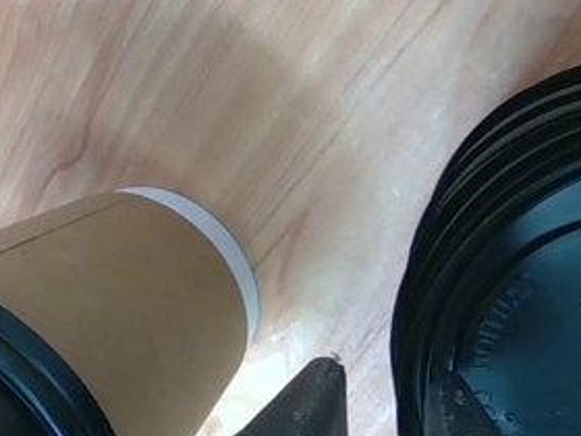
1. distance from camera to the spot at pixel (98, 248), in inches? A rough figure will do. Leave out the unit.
8
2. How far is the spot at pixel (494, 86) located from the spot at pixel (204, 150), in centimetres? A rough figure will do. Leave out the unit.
8
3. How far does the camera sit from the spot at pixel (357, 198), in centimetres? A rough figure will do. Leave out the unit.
23
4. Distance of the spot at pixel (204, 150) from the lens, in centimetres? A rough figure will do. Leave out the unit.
24
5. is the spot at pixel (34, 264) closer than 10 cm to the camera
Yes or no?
No
